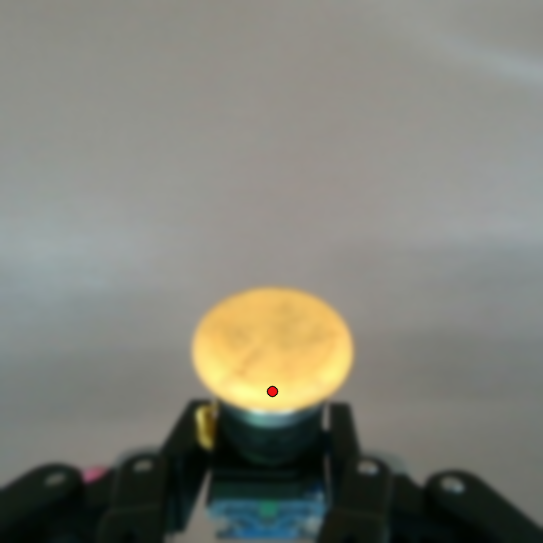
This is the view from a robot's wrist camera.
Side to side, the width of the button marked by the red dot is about 3.7 cm.
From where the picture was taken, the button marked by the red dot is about 10.8 cm away.
